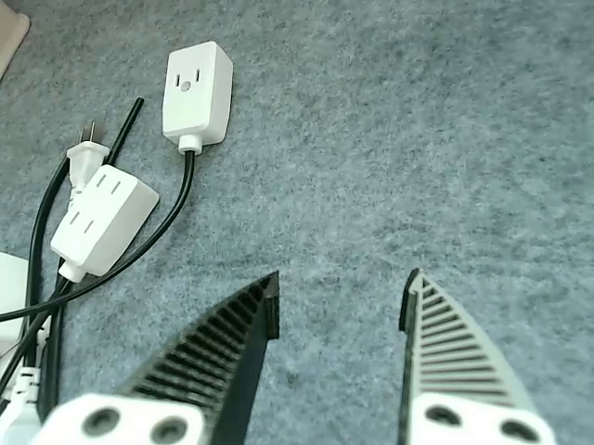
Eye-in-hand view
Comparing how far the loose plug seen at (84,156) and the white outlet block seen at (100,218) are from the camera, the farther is the loose plug.
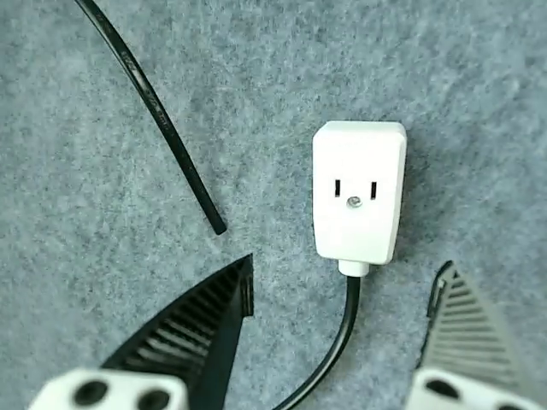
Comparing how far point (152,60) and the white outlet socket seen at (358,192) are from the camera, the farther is point (152,60).
